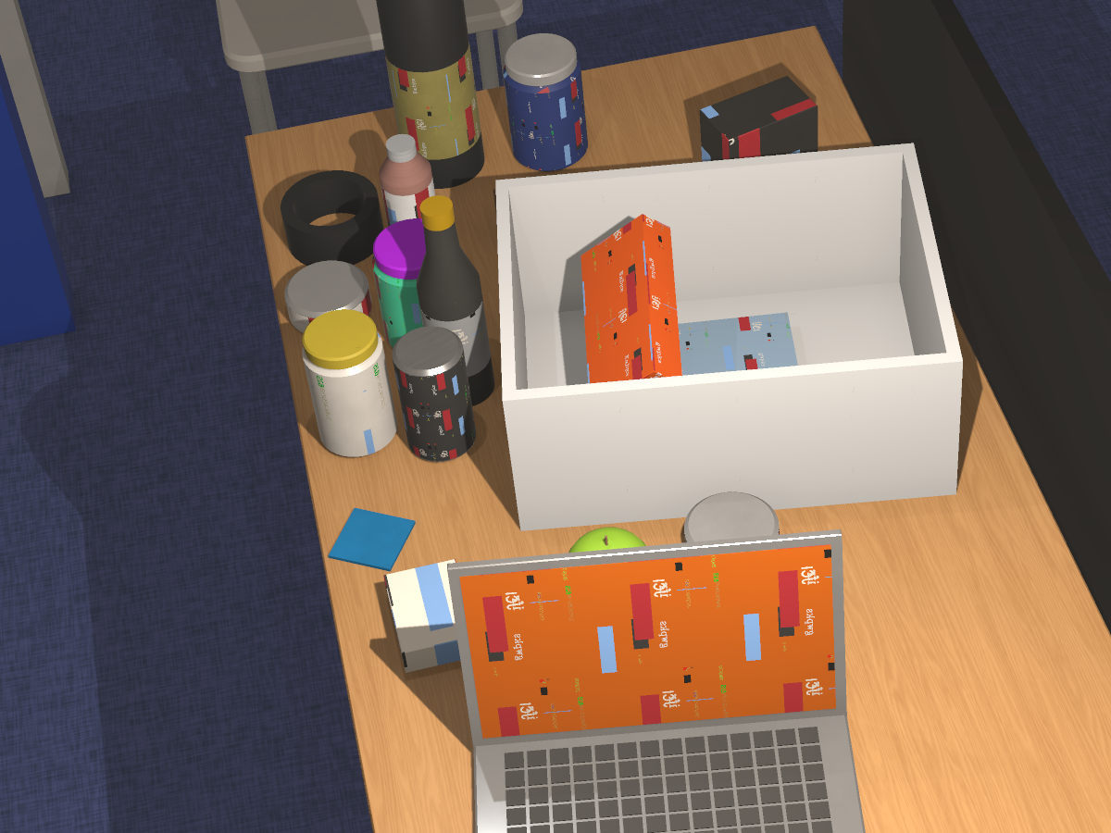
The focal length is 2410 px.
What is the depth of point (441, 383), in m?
2.211
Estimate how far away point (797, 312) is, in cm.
238.6
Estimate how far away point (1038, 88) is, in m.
3.982
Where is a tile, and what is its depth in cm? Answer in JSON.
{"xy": [372, 539], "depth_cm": 222.0}
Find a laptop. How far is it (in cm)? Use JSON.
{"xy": [660, 689], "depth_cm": 200.2}
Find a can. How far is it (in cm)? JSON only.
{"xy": [326, 292], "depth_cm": 241.8}
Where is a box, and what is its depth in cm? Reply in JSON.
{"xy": [631, 304], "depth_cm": 217.9}
